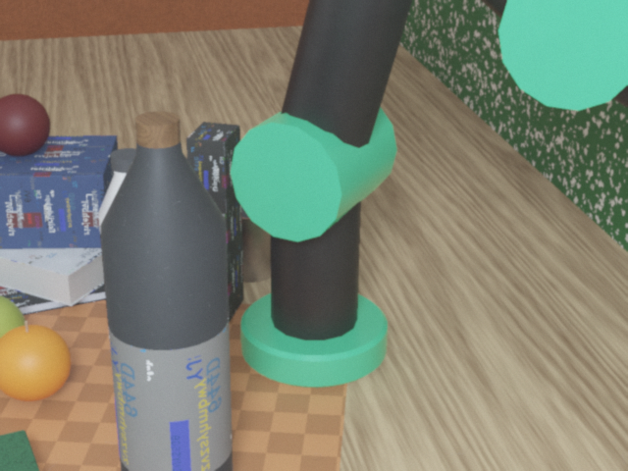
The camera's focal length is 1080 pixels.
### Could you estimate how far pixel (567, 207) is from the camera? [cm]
~136.8 cm.

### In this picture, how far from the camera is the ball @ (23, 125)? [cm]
~111.5 cm.

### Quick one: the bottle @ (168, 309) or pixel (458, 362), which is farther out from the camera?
Pixel (458, 362).

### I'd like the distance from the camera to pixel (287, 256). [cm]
~97.2 cm.

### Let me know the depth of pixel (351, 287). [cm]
~99.8 cm.

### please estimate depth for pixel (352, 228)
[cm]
~97.0 cm.

